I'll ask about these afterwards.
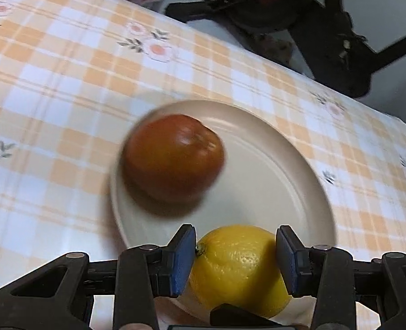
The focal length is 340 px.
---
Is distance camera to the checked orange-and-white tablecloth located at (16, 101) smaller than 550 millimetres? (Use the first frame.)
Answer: yep
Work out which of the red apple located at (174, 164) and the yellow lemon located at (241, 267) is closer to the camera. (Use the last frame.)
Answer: the yellow lemon
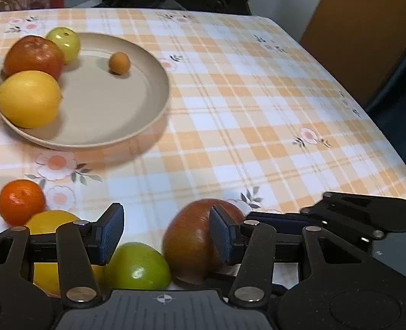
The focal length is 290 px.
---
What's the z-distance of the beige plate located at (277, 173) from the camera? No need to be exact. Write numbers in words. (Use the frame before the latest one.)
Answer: three hundred fourteen millimetres
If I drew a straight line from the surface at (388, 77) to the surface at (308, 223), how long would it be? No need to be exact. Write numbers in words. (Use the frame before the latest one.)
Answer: one thousand two hundred seventy-three millimetres
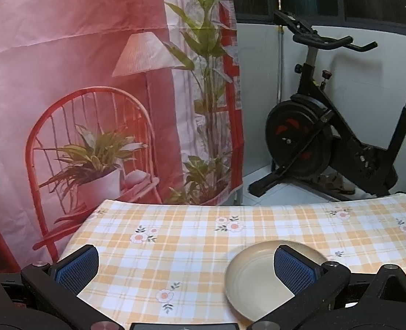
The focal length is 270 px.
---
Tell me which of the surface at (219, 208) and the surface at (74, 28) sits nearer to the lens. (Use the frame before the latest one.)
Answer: the surface at (219, 208)
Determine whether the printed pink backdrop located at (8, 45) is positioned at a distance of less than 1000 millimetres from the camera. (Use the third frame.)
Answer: yep
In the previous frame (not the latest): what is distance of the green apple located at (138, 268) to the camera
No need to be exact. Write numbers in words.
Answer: one hundred sixty-seven millimetres
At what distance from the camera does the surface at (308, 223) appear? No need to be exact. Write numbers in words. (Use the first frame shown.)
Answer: two hundred ninety-four millimetres
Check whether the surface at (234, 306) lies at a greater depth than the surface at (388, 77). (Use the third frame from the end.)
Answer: nope
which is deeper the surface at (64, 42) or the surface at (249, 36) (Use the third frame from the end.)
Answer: the surface at (249, 36)
